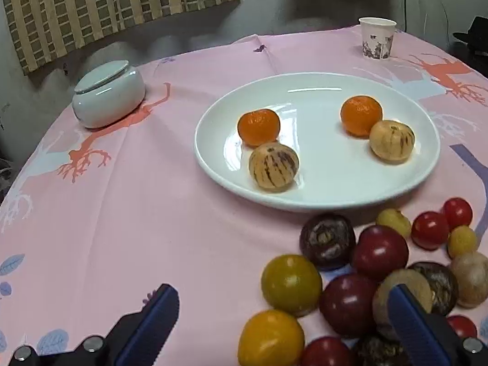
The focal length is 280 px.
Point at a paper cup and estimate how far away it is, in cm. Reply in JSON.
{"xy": [377, 31], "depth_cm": 41.9}
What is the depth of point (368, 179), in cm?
25.1
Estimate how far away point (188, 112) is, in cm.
37.5
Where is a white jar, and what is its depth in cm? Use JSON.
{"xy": [112, 89], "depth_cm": 36.1}
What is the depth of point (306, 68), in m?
0.449
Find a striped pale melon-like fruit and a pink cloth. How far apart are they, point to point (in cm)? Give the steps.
Striped pale melon-like fruit: pixel (273, 162), depth ≈ 22.3 cm
Pink cloth: pixel (107, 216), depth ≈ 25.0 cm
Difference in the image plane ≈ 17.8 cm
Depth difference = 25.0 − 22.3 = 2.7 cm
Total distance = √(difference in the image plane² + depth difference²) = √(17.8² + 2.7²) = 18.0 cm
